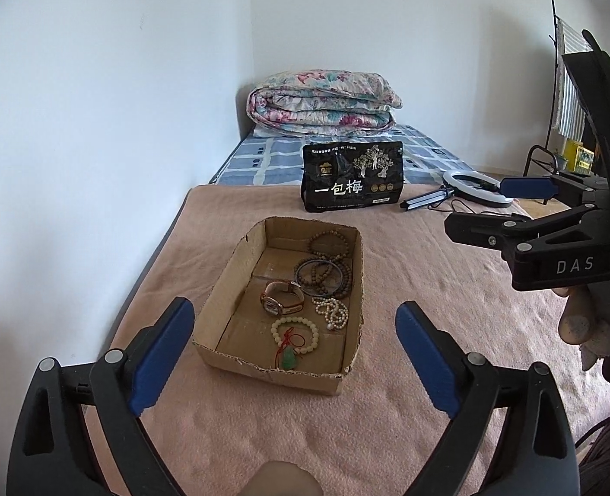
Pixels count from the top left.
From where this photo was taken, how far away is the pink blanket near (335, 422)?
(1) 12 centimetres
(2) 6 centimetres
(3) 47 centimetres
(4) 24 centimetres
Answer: 4
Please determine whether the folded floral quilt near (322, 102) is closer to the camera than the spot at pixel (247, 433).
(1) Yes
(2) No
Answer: 2
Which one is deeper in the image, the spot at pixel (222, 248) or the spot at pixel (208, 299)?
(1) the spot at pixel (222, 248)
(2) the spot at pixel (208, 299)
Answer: 1
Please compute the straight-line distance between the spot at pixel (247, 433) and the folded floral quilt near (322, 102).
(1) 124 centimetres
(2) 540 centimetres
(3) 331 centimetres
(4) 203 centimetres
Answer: 1
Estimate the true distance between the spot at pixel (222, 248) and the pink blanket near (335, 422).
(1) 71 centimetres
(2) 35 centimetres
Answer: 2
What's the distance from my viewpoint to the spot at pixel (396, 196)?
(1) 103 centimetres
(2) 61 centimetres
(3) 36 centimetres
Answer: 2
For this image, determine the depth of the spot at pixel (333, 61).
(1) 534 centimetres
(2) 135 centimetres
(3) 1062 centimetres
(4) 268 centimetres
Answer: 2
